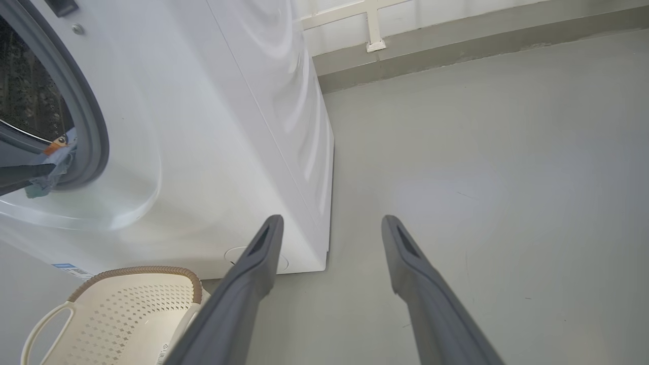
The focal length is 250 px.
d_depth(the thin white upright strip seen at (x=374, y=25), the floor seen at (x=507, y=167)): 34.3 cm
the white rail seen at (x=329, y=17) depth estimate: 81.2 cm
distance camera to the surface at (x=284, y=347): 39.3 cm
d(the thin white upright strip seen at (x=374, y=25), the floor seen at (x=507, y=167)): 64.0 cm
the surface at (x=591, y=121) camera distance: 50.4 cm
